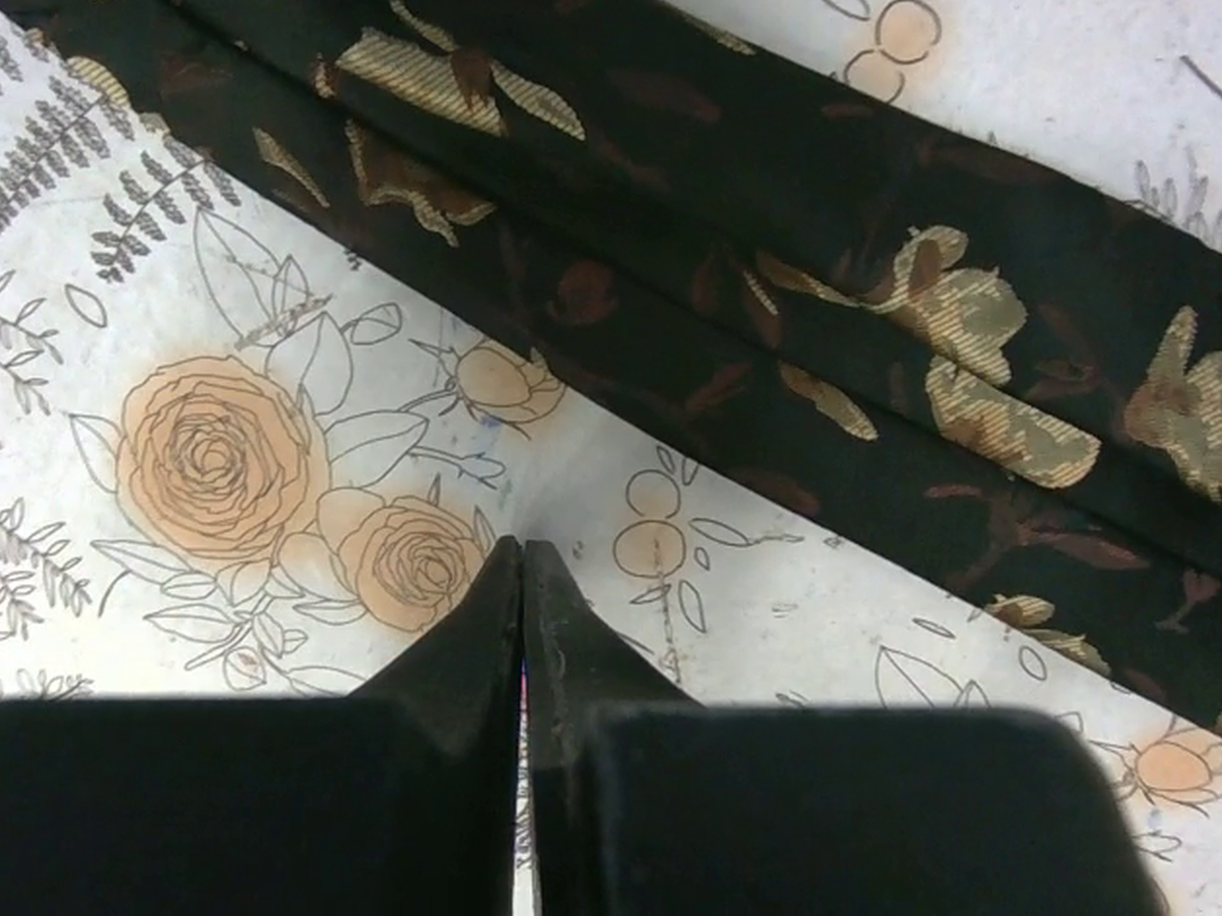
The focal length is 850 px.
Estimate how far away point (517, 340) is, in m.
0.140
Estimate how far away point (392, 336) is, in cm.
14.5
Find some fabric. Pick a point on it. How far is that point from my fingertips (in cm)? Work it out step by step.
Where the fingertips would meet: at (527, 562), depth ≈ 14.9 cm
Fabric: at (969, 351), depth ≈ 12.9 cm
Ahead = object depth − fingertip depth = 12.9 − 14.9 = -2.0 cm
Right of the fingertips ≈ 6.8 cm
Down from the fingertips ≈ -3.5 cm
Distance = √(ahead² + right² + down²) = √((-2.0)² + 6.8² + (-3.5)²) = 7.9 cm
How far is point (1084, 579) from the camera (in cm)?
13.7
